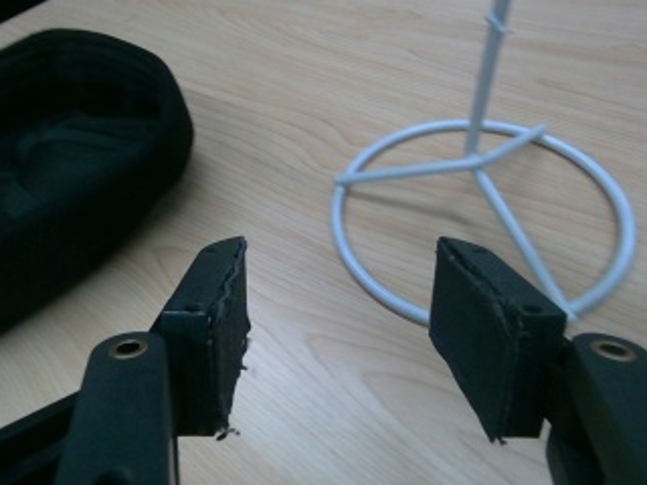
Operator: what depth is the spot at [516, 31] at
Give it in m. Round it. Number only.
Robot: 0.32
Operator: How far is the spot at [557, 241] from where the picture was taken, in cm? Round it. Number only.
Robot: 20
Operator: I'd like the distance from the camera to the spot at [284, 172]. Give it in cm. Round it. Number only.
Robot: 25
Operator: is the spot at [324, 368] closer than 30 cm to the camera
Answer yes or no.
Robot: Yes.
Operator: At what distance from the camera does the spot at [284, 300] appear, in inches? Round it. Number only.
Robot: 8
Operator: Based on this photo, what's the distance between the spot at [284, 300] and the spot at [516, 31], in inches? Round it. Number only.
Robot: 10
